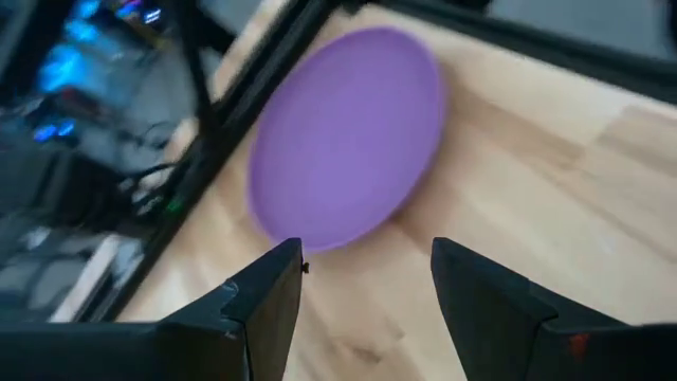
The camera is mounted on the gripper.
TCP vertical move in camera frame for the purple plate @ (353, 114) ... up
